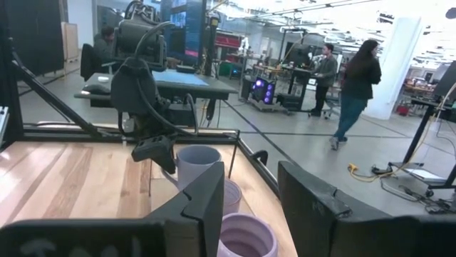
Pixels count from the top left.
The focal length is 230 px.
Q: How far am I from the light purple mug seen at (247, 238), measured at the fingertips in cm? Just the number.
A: 25.3
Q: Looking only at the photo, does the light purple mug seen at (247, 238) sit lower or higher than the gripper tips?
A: lower
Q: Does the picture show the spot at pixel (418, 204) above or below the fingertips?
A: below
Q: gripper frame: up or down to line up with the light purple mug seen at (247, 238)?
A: down
